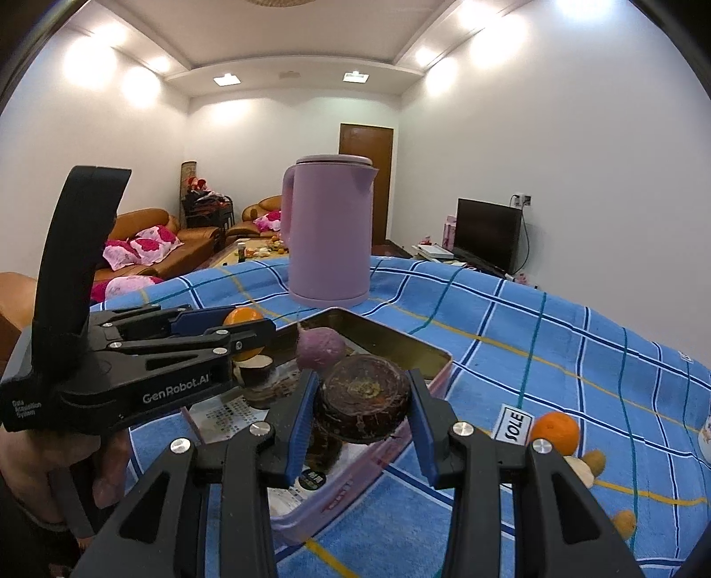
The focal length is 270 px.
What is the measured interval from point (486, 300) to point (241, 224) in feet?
12.140

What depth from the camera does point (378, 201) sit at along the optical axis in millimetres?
4306

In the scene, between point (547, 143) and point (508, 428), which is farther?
point (547, 143)

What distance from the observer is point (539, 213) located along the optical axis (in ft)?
4.619

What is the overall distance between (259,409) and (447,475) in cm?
19.3

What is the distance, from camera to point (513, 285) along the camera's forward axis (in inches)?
15.21

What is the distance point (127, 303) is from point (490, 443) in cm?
47.9

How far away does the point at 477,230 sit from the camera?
1913 millimetres

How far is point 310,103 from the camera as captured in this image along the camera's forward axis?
11.357ft

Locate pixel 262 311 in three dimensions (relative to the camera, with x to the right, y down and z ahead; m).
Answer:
(-0.139, 0.008, 0.380)

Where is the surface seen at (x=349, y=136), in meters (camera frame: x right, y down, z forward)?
(-0.143, -2.748, 3.808)

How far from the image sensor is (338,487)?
0.121m

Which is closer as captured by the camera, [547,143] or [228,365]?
[228,365]

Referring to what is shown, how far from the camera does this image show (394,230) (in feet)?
13.973

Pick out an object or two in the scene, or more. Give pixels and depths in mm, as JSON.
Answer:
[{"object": "dark fruit", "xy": [362, 403], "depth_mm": 97}]

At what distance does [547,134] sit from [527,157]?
0.823 ft

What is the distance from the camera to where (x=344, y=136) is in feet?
12.450

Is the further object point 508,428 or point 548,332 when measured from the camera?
point 548,332
